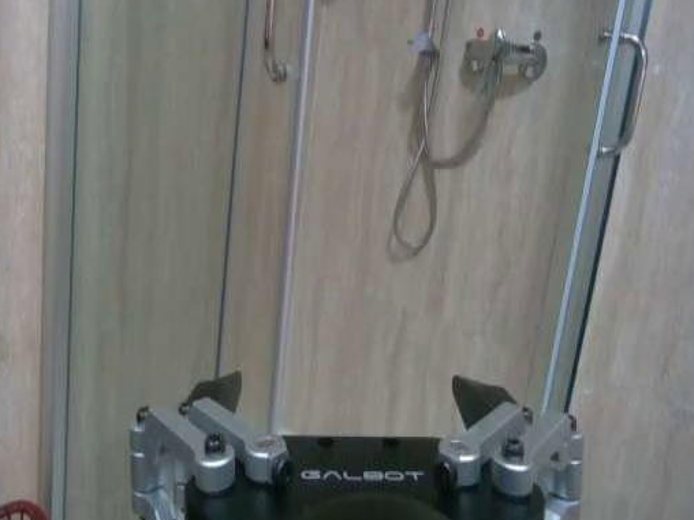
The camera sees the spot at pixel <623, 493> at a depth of 120.0 cm.
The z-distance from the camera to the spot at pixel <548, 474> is 15.9 cm.
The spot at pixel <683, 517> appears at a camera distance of 115.4 cm.
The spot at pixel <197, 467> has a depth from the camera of 13.4 cm.
